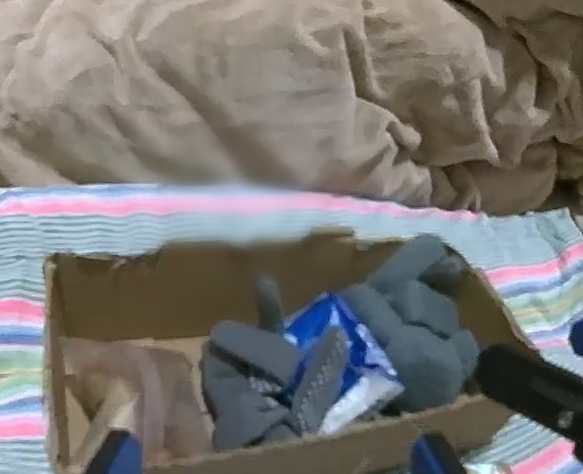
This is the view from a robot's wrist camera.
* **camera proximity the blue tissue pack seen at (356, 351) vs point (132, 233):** the blue tissue pack seen at (356, 351)
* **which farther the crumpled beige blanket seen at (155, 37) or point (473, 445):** the crumpled beige blanket seen at (155, 37)
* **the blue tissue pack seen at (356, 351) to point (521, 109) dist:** 36 cm
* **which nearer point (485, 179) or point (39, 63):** point (39, 63)
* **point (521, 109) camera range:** 47 cm
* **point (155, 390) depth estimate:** 20 cm
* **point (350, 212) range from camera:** 42 cm
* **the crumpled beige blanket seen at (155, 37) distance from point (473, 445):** 38 cm
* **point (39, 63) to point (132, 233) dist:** 18 cm
